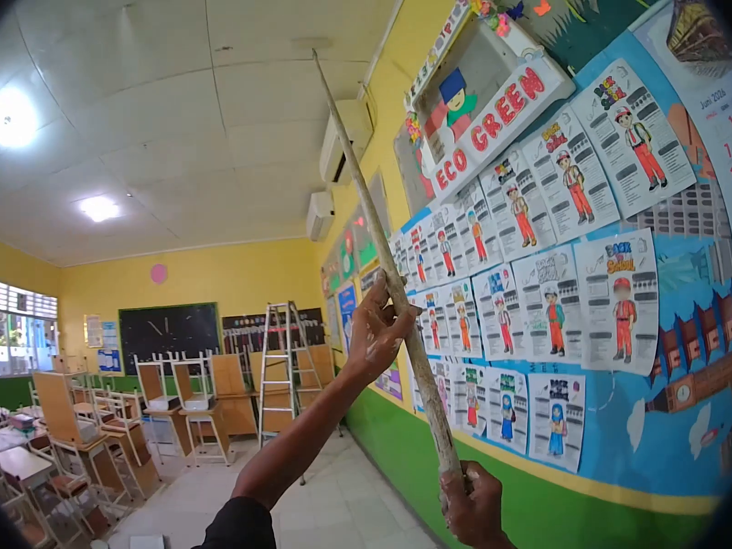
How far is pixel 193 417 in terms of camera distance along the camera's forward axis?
3.116m

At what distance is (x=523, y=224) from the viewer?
0.689 m

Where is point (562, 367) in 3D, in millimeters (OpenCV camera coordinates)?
(523, 251, 583)

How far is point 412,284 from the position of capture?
4.543 ft

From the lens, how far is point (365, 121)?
5.673ft

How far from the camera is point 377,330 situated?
1.183 feet

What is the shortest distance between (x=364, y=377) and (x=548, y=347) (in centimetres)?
58.0

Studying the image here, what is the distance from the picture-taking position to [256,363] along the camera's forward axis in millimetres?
4601

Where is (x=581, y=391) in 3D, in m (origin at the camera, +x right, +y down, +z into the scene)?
(0.543, 0.298, 0.506)

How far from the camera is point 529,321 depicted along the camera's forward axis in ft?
2.294

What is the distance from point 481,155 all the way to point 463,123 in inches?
9.52

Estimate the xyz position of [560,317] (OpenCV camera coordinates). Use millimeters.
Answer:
(504, 116, 595)

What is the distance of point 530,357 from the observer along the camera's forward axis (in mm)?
691

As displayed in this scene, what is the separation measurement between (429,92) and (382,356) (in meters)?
1.187

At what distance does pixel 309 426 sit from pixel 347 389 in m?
0.070

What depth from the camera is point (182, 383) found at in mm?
3183
